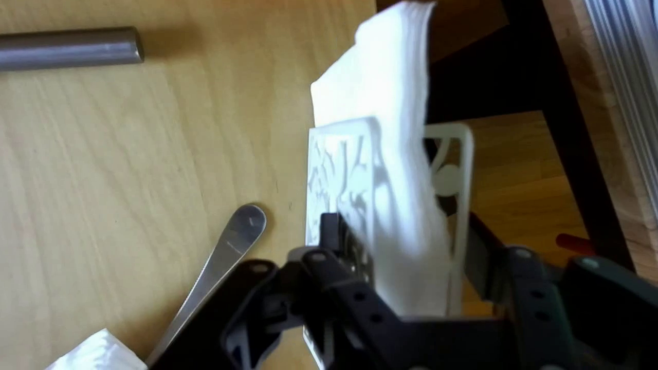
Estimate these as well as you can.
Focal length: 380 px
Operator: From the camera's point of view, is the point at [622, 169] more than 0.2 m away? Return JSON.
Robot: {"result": true}
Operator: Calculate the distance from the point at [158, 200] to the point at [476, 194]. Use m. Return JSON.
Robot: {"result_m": 1.025}
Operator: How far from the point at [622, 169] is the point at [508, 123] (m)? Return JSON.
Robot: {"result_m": 0.833}
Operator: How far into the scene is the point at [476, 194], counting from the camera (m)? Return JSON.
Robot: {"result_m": 1.124}
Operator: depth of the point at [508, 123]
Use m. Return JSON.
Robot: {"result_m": 1.108}
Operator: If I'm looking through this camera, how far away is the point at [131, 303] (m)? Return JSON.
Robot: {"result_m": 0.266}
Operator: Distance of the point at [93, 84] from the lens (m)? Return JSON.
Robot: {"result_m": 0.246}
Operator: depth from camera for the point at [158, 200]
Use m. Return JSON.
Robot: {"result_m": 0.260}
